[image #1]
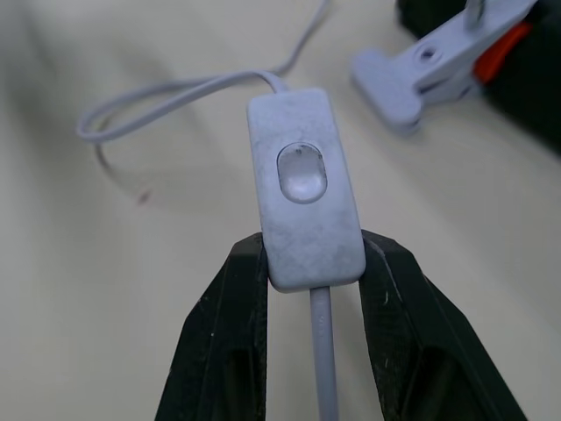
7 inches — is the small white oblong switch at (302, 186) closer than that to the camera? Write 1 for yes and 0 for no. 1
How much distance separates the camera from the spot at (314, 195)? 3.4 inches
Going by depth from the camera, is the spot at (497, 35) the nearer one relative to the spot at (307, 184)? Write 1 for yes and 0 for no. 0
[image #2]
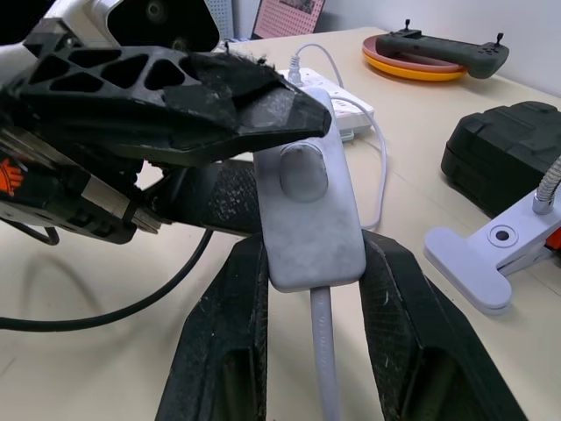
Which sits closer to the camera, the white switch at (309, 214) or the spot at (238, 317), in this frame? the spot at (238, 317)
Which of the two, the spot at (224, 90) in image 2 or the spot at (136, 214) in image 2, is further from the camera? the spot at (136, 214) in image 2
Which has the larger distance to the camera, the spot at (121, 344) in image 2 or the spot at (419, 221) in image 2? the spot at (419, 221) in image 2
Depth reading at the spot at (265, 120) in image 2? 3.0 inches
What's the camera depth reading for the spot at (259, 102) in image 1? 3.8 inches
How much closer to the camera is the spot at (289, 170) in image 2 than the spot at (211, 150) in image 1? 4.6 inches
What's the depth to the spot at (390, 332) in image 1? 2.7 inches
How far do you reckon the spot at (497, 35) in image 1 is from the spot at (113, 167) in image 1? 9.2 inches
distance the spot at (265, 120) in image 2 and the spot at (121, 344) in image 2 7.4 inches
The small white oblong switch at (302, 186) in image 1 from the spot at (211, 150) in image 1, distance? 5.1 inches
